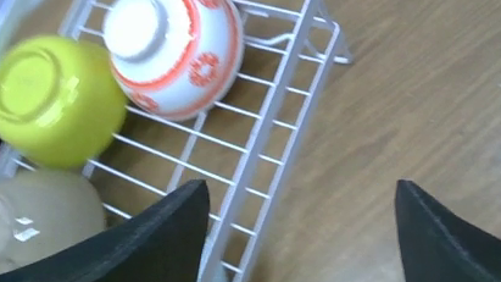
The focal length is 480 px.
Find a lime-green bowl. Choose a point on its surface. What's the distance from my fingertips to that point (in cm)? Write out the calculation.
Where the fingertips would meet: pixel (300, 193), depth ≈ 14.9 cm
Lime-green bowl: pixel (54, 97), depth ≈ 35.5 cm
Ahead = object depth − fingertip depth = 35.5 − 14.9 = 20.6 cm
Right of the fingertips ≈ -19.4 cm
Down from the fingertips ≈ -4.5 cm
Total distance = √(ahead² + right² + down²) = √(20.6² + (-19.4)² + (-4.5)²) = 28.7 cm
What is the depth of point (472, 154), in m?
0.340
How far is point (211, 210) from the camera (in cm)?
39.2
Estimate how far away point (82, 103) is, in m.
0.363
